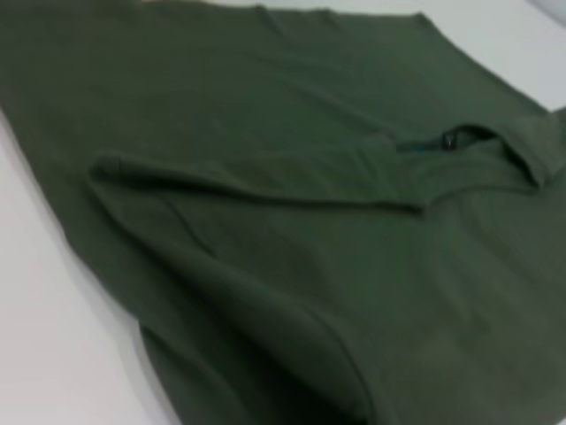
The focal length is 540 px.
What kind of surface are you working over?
A plain white surface

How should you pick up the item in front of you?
Pinch a raised fold and lift gently

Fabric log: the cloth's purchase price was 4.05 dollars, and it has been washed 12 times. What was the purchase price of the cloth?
The cloth's purchase price was 4.05 dollars.

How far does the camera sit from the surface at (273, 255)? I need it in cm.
27.1

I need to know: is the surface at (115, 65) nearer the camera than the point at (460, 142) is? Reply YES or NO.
YES.

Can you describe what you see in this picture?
A dark green piece of fabric, possibly a garment, lies loosely spread and folded on a white surface.

